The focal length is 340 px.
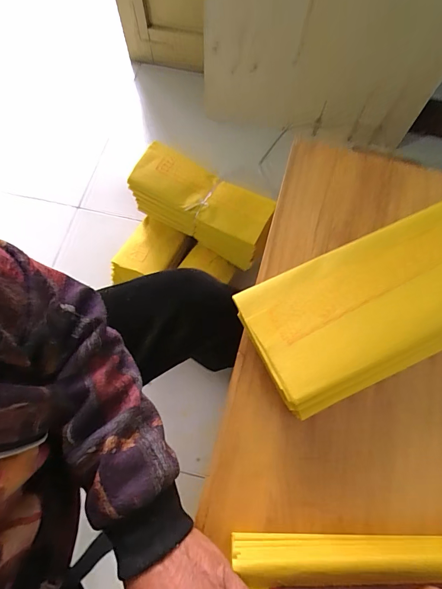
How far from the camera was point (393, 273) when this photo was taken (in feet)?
1.164

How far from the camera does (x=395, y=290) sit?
34.7 cm

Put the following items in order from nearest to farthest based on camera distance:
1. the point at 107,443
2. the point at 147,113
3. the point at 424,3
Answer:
1. the point at 107,443
2. the point at 424,3
3. the point at 147,113

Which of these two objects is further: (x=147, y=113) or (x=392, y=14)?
(x=147, y=113)

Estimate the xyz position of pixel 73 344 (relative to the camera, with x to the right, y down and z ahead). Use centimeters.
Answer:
(-12.9, 4.4, 29.5)

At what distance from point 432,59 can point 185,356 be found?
3.501 feet

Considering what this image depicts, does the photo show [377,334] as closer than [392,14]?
Yes

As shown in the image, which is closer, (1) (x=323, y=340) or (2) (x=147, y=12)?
(1) (x=323, y=340)

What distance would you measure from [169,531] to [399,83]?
123.8cm

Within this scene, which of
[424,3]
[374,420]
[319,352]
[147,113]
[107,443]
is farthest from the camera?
[147,113]

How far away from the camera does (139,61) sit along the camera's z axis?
108.0cm

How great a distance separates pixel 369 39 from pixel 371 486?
3.296 feet

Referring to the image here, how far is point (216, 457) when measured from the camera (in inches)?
13.86

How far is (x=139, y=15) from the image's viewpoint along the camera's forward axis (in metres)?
0.859

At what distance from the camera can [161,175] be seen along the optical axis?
28.30 inches

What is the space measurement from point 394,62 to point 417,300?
94.0 centimetres

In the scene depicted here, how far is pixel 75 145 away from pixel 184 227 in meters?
1.021

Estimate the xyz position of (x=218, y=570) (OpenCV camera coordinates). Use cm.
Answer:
(-0.2, 21.7, 26.7)

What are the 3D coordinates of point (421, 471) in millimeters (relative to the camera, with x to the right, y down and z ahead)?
(202, 178, 341)

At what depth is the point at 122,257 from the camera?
773 mm

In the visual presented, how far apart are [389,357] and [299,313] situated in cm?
9.2

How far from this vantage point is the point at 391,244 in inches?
14.45

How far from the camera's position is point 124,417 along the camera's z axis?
29.3cm
